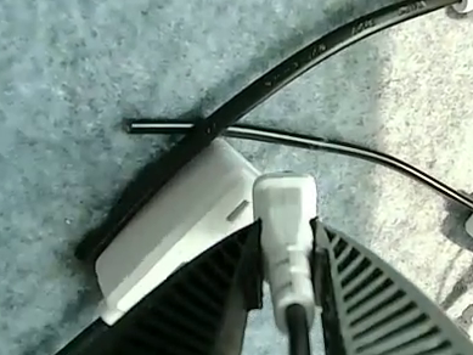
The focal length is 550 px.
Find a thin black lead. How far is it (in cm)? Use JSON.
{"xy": [339, 148], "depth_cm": 16.5}
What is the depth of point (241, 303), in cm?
11.0
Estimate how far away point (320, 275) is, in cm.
11.6
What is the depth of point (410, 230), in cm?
20.6
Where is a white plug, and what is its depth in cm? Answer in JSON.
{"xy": [285, 203], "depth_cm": 12.6}
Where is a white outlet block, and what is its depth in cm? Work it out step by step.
Pixel: (163, 237)
Opposite edges: (102, 293), (251, 165)
Span in pixels = √((251 − 102)² + (293 − 165)²) = 196 px
Real span ≈ 5.0 cm
Depth = focal length × real span ÷ span in pixels = 550 × 5.0 ÷ 196 = 14.0 cm
